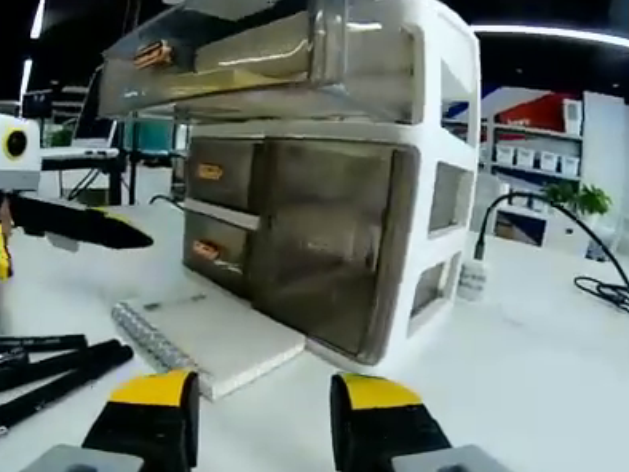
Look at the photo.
the spot at pixel <383, 437> depth estimate (mm) = 70
est. distance the spot at pixel <540, 171> to the spot at pixel <364, 383> (mm) = 5112
Distance (the spot at pixel <112, 149>, the spot at pixel <466, 216>) (mm) = 628
the spot at pixel <364, 383> depth from viewpoint (mm) = 98
viewer distance to the spot at pixel <522, 141> (mm) = 4054
larger camera distance the spot at pixel <540, 171> or the spot at pixel <466, 216> = spot at pixel <540, 171>
